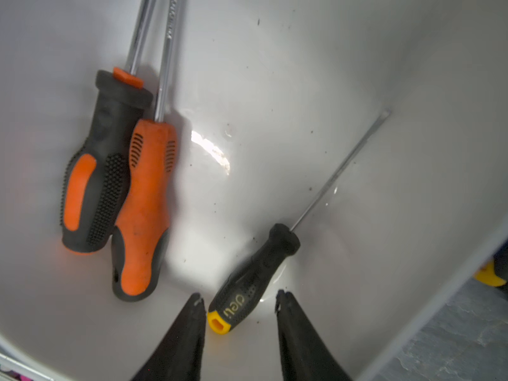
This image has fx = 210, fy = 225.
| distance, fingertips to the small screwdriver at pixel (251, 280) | 3.5 centimeters |
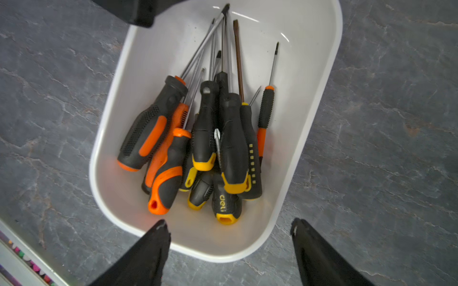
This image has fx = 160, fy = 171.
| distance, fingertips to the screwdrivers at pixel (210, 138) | 8.5 centimeters |
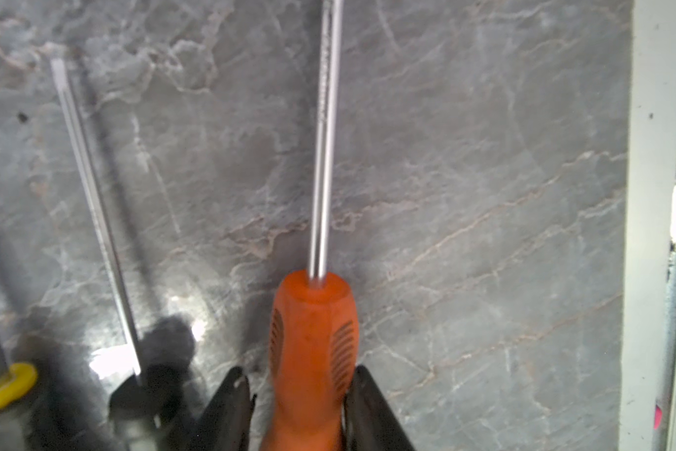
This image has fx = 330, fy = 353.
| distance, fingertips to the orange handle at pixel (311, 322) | 3.0 centimeters |
